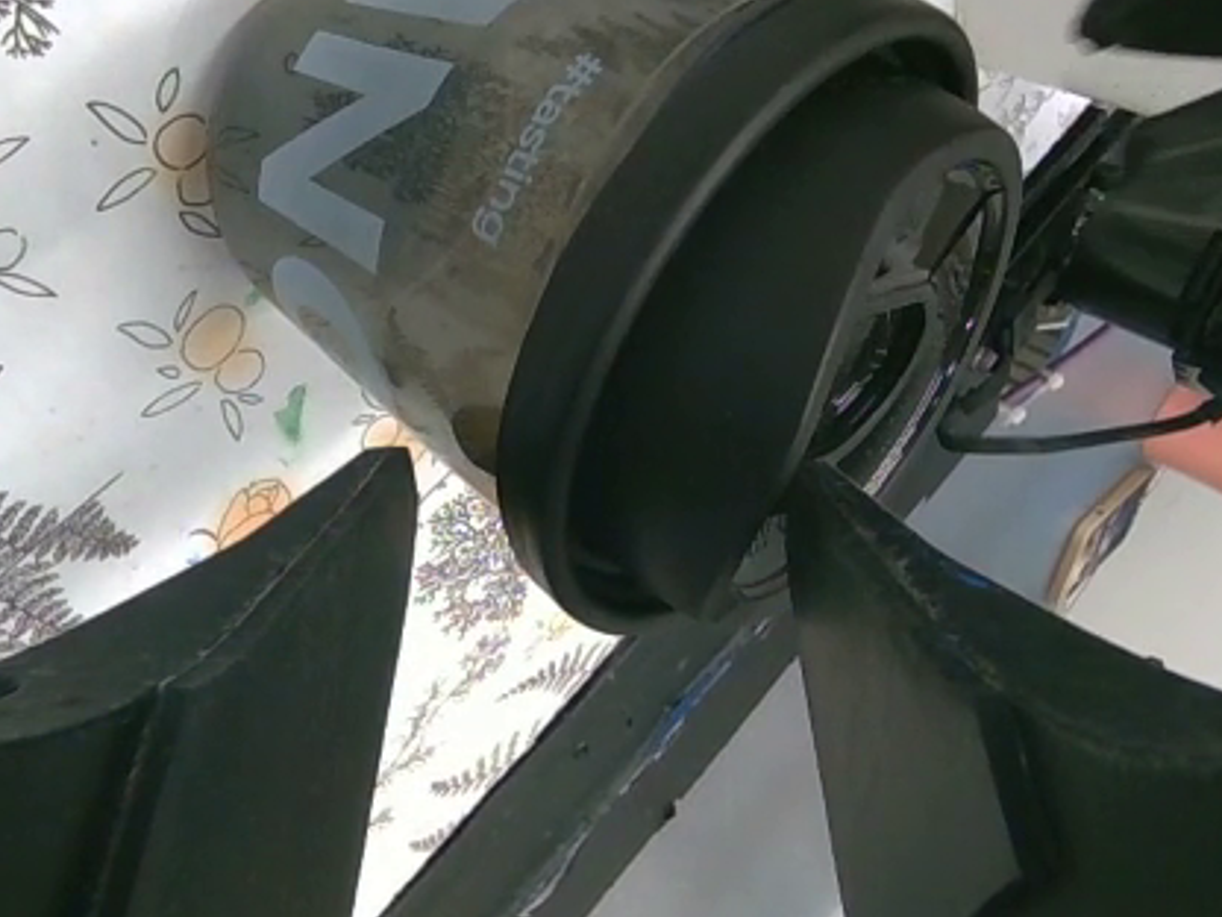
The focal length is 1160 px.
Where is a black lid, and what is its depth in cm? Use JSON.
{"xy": [747, 313], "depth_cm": 11.6}
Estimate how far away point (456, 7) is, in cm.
15.0
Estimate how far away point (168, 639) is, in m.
0.085
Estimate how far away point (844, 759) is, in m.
0.109
